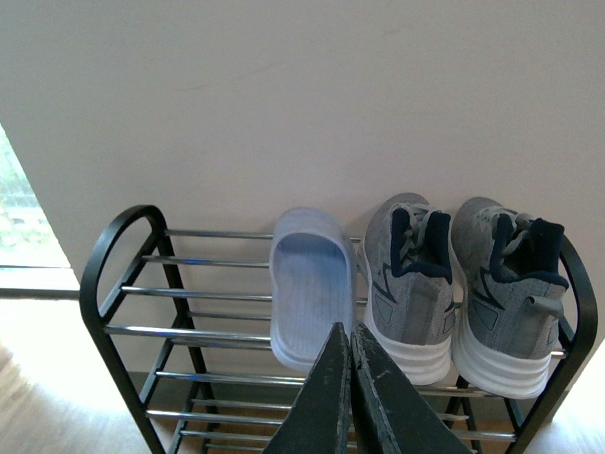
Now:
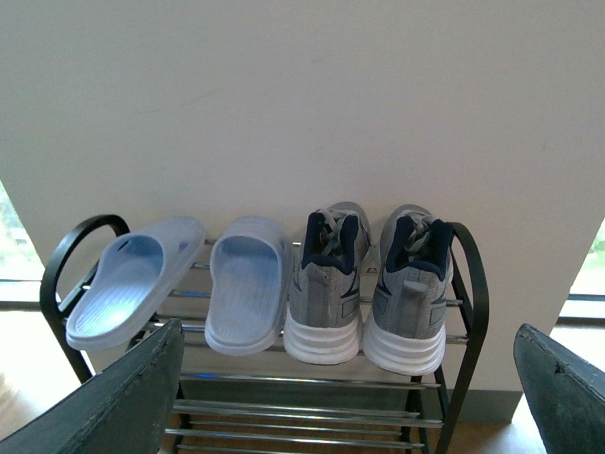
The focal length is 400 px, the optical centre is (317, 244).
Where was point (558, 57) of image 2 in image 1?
[595, 29]
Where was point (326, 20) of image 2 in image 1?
out of view
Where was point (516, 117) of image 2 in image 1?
[542, 100]
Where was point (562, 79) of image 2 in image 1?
[598, 55]
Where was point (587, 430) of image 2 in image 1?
on the gripper
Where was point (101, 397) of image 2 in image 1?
on the gripper
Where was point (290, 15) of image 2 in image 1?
out of view
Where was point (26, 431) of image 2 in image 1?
on the gripper
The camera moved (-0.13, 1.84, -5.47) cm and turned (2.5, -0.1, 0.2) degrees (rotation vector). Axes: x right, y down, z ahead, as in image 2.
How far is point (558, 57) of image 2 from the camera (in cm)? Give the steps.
Same point in image 1: (595, 29)
Lens distortion: small
With the camera's turn undone = (595, 29) rotated by (-2.5, 0.1, -0.2) degrees = (589, 50)
Parallax in x = 589 - 558 = 31 px
Pixels from centre = 589 - 317 = 272 px
Depth = (focal length * move right - pixels from centre * move ahead) / parallax = (400 * (-0.13) - 272 * (-5.47)) / 31 = (-52 - (-1487.84)) / 31 = 1435.84 / 31 = 46.3 cm
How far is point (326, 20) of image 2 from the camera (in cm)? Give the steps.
Same point in image 1: out of view, so can't triangulate
Estimated depth ≈ 45.0 cm
